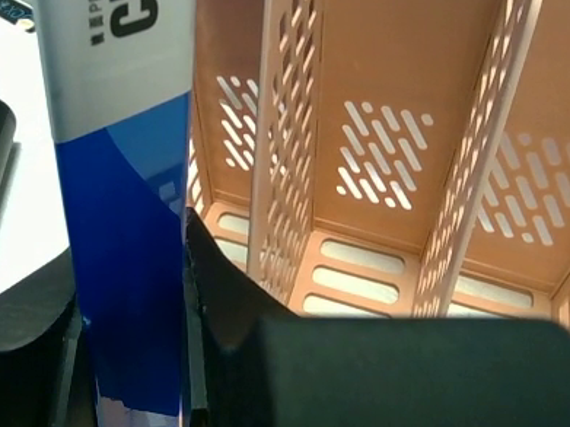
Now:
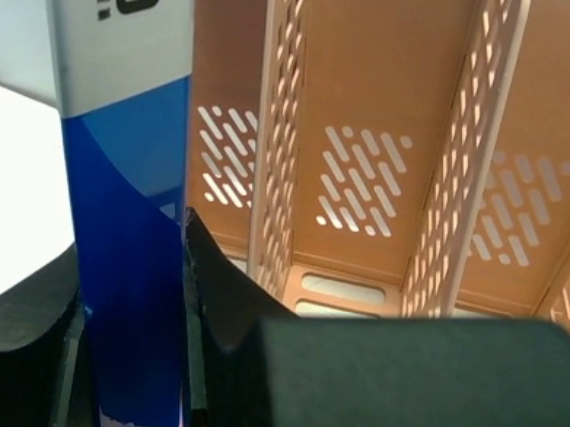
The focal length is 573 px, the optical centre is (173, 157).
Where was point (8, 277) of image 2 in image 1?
[50, 208]
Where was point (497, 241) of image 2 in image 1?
[521, 220]
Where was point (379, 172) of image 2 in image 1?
[400, 148]
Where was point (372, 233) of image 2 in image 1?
[392, 205]
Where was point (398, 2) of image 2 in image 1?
out of view
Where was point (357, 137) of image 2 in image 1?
[377, 113]
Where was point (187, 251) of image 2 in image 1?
on the gripper
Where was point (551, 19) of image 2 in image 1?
out of view
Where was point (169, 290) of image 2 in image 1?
on the gripper
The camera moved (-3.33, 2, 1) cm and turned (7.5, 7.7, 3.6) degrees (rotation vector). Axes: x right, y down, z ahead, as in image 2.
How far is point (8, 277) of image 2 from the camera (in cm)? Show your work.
In image 1: (50, 208)
Lens distortion: small
With the camera's turn undone = (50, 208) rotated by (-7.5, -7.7, -3.6) degrees = (-31, 299)
Shift in x = -31 − 8 = -39 px
Pixels from centre = -31 − 173 = -204 px
Depth = (focal length × move right − pixels from centre × move ahead) ÷ shift = (573 × (-3.33) − (-204) × 1) ÷ (-39) = (-1908.09 − (-204)) ÷ (-39) = -1704.09 ÷ (-39) = 43.7 cm
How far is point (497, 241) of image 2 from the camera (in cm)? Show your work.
In image 1: (521, 220)
Lens distortion: small
With the camera's turn undone = (521, 220) rotated by (-7.5, -7.7, -3.6) degrees = (434, 272)
Shift in x = 434 − 497 = -63 px
Pixels from centre = 434 − 173 = 261 px
Depth = (focal length × move right − pixels from centre × move ahead) ÷ shift = (573 × (-3.33) − 261 × 1) ÷ (-63) = (-1908.09 − 261) ÷ (-63) = -2169.09 ÷ (-63) = 34.4 cm
